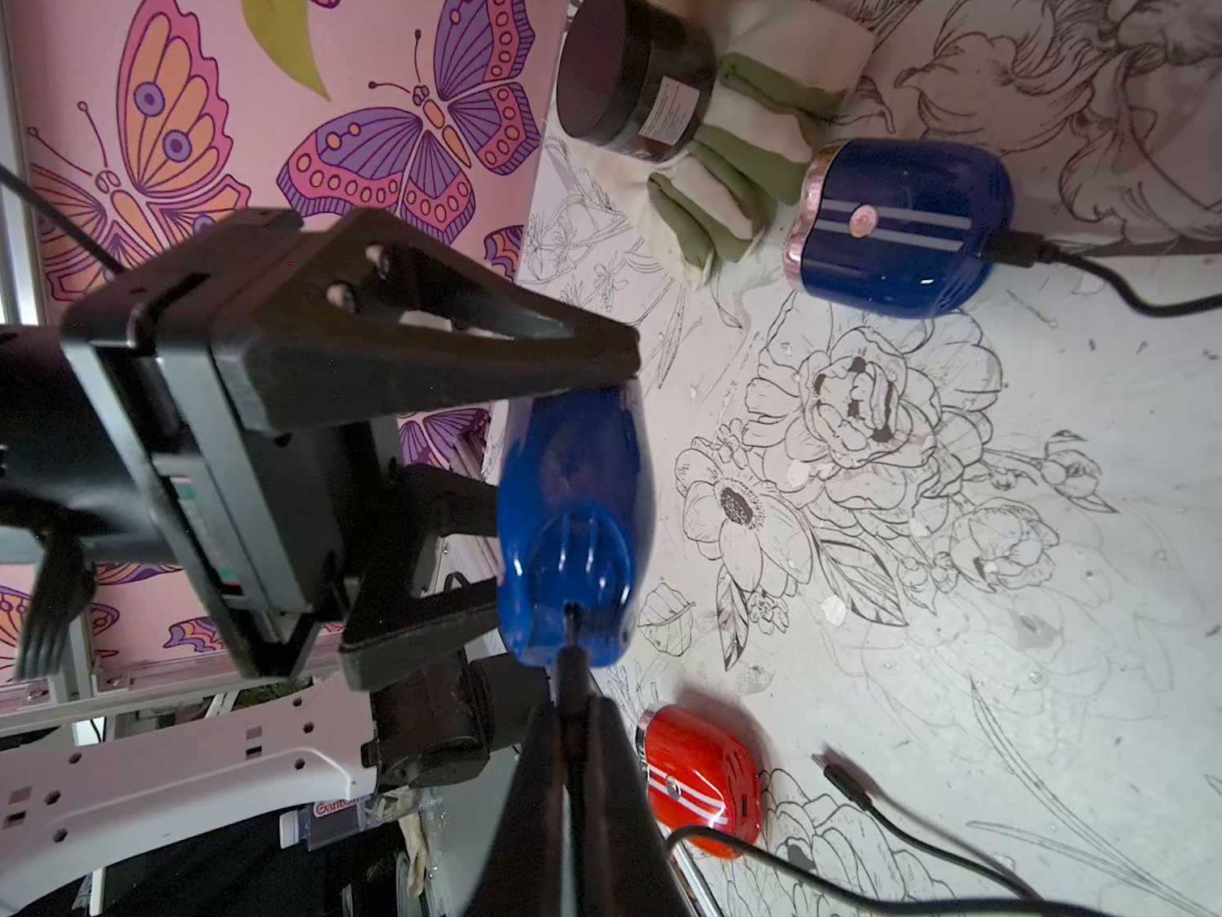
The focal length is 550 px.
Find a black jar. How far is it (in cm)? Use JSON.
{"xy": [628, 81], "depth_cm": 27.0}
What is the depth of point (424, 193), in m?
0.546
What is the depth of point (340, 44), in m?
0.466
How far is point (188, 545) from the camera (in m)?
0.118
